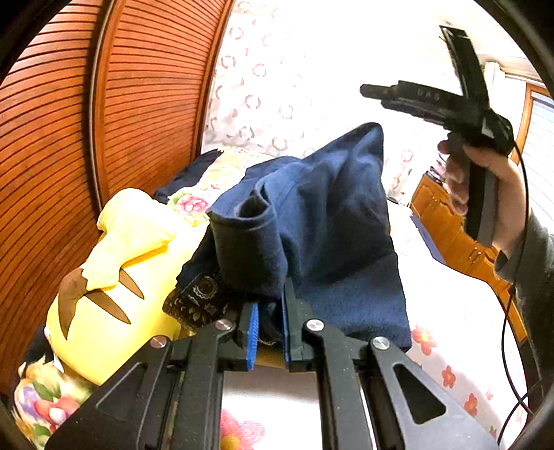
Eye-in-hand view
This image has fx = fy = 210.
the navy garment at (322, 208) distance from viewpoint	0.14 m.
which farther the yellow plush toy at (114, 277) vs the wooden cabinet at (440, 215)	The wooden cabinet.
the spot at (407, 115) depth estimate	1.52 m.
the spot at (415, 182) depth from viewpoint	1.91 m.
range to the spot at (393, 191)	1.98 m.
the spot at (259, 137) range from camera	1.89 m.
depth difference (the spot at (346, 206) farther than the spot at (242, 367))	0.07 m.
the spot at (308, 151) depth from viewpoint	1.91 m.
